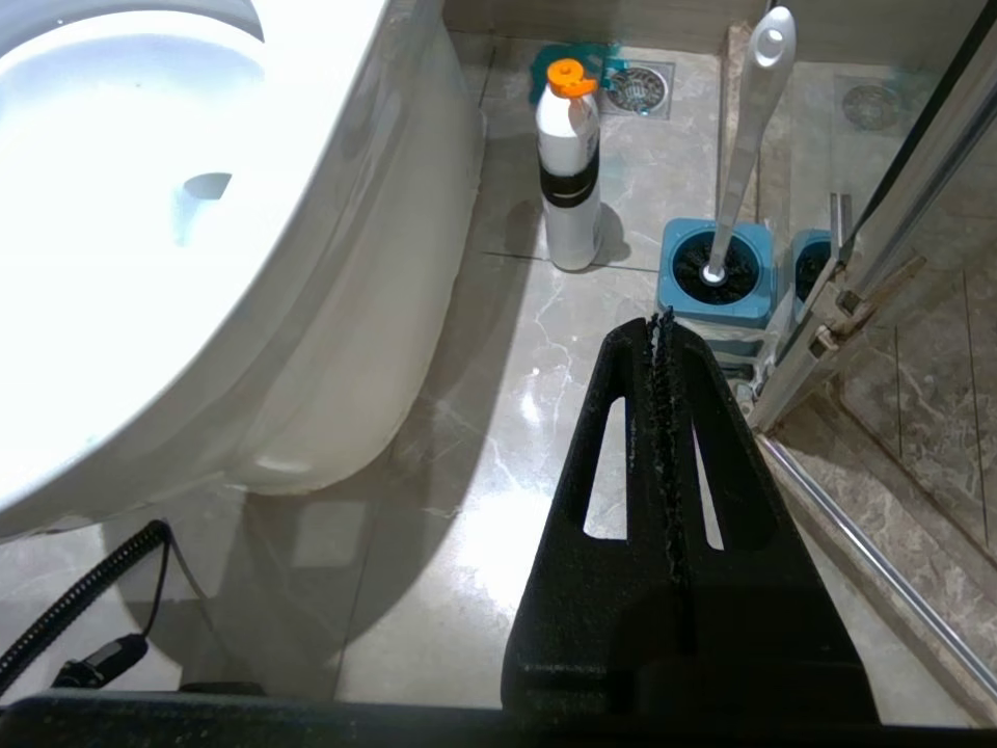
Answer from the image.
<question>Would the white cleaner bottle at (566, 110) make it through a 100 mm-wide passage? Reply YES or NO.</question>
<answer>YES</answer>
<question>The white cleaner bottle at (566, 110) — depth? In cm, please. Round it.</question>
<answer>Its depth is about 60 cm.</answer>
